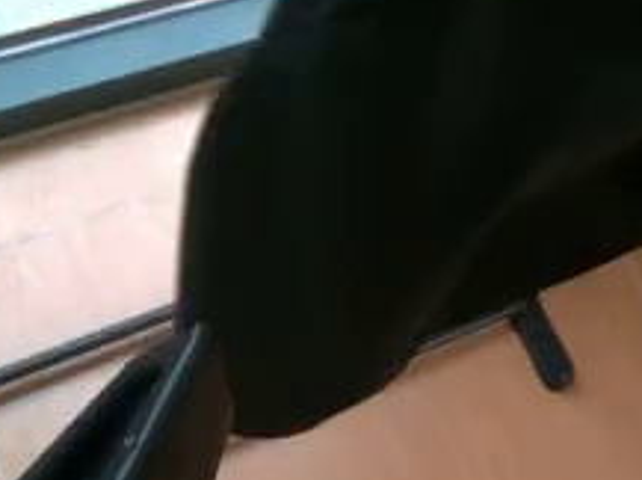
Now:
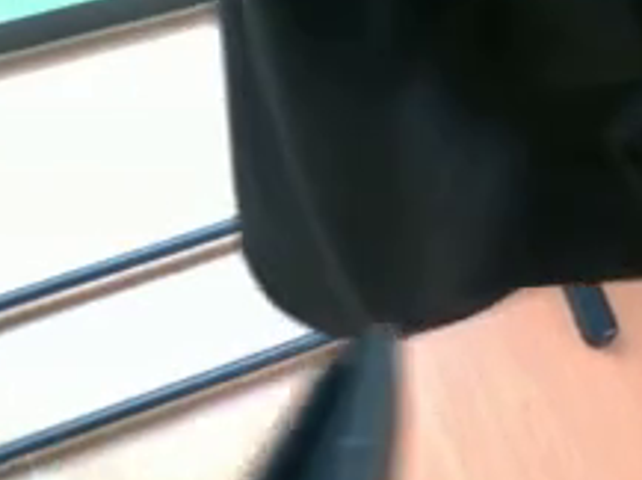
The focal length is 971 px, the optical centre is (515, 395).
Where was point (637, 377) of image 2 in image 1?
[597, 415]
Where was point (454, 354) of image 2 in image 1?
[421, 408]
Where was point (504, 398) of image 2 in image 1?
[474, 444]
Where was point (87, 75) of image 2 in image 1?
[56, 164]
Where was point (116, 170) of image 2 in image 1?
[91, 251]
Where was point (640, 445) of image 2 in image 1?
out of view
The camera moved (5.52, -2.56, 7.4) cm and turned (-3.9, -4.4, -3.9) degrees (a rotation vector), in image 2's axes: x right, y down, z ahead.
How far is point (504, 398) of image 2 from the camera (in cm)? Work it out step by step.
In image 1: (474, 444)
Lens distortion: small
Without the rotation = (474, 444) rotated by (3.9, 4.4, 3.9) degrees = (548, 378)
Shift in x = 548 − 504 = 44 px
Pixels from centre = 548 − 515 = 33 px
Depth = (focal length × move right − pixels from centre × move ahead) / shift = (971 × 5.52 − 33 × 7.4) / 44 = (5359.92 − 244.2) / 44 = 5115.72 / 44 = 116.3 cm
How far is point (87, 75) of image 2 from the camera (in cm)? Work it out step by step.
In image 1: (56, 164)
Lens distortion: small
Without the rotation = (56, 164) rotated by (3.9, 4.4, 3.9) degrees = (155, 74)
Shift in x = 155 − 87 = 68 px
Pixels from centre = 155 − 515 = -360 px
Depth = (focal length × move right − pixels from centre × move ahead) / shift = (971 × 5.52 − (-360) × 7.4) / 68 = (5359.92 − (-2664)) / 68 = 8023.92 / 68 = 118.0 cm
